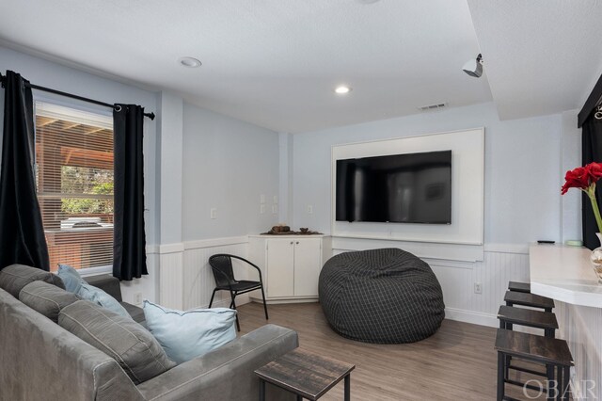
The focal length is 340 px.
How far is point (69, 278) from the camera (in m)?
2.178
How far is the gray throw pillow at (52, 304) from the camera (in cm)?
161.6
